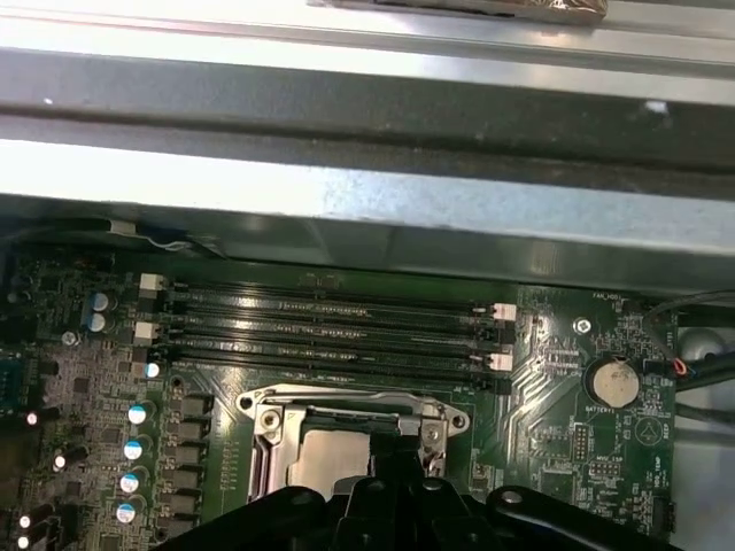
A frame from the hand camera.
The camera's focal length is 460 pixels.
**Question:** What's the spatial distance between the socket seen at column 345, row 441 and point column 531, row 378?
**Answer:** 8.6 cm

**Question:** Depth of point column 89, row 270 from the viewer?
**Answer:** 20.5 cm

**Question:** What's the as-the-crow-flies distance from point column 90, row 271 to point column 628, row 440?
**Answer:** 25.3 cm

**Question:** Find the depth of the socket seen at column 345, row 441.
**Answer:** 19.2 cm

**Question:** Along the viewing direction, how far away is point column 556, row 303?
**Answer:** 20.3 cm

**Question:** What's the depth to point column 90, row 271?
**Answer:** 20.5 cm

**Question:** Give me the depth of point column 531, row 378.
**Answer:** 20.1 cm

